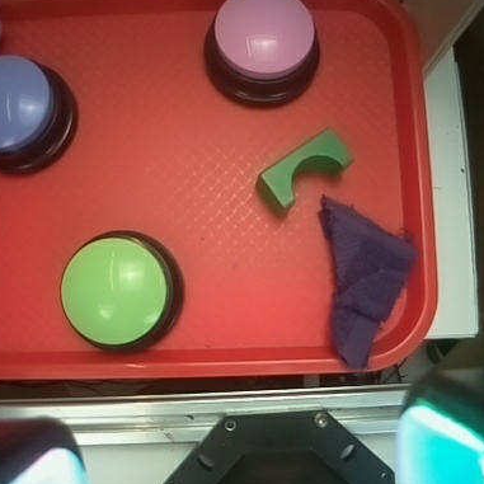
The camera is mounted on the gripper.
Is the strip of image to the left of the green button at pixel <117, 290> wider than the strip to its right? no
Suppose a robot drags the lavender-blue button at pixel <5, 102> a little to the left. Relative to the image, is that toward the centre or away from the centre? away from the centre
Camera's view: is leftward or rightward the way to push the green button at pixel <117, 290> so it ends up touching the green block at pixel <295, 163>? rightward
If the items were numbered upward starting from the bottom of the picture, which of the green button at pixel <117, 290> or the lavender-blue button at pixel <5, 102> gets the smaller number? the green button
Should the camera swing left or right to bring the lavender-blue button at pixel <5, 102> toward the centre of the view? left
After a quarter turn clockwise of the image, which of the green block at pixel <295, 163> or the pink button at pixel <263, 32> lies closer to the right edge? the pink button
